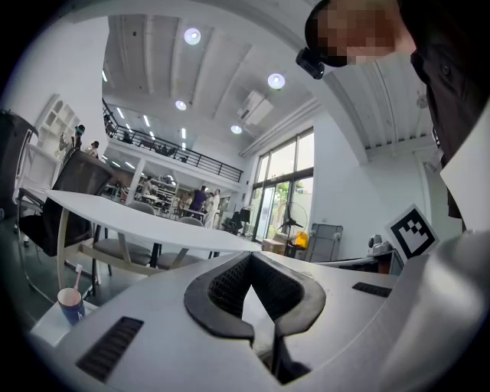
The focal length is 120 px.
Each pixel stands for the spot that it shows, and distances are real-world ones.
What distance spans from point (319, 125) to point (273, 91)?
2060 mm

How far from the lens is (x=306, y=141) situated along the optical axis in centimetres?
354.4

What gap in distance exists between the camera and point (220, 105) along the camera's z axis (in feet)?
14.354

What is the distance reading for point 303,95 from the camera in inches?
120.34

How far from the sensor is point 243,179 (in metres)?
6.171

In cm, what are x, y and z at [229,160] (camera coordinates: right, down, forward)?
(-93.5, -191.2, 608.0)

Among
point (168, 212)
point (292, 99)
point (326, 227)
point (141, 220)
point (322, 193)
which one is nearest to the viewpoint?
point (141, 220)

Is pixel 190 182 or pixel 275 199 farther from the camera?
pixel 190 182

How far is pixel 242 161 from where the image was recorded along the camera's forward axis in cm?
640.1

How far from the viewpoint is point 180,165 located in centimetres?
494.0

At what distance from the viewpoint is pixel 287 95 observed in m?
3.241

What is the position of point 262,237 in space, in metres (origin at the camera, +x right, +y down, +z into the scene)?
(0.577, 1.558, 4.093)

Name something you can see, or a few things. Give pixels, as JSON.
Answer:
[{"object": "toothbrush", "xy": [79, 271]}]

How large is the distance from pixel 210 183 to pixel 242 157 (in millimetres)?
2328

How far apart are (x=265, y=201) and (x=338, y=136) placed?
3332 mm

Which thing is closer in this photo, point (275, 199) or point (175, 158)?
point (275, 199)

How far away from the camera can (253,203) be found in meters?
5.264

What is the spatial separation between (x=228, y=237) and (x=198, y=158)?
5.653 metres
